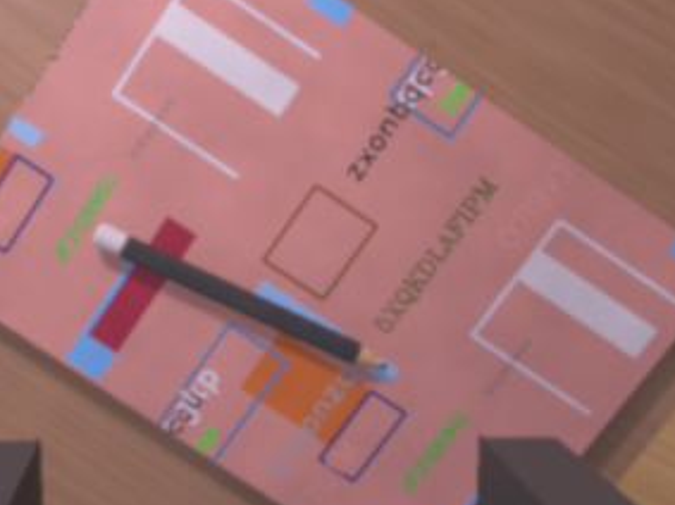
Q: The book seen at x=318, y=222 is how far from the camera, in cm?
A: Roughly 21.6 centimeters
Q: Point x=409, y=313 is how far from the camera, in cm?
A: Roughly 22.6 centimeters
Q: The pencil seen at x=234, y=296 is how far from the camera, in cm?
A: Roughly 20.9 centimeters
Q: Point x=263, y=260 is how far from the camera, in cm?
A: Roughly 21.5 centimeters
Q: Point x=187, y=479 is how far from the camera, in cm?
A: Roughly 23.8 centimeters
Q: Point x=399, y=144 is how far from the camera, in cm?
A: Roughly 21.5 centimeters
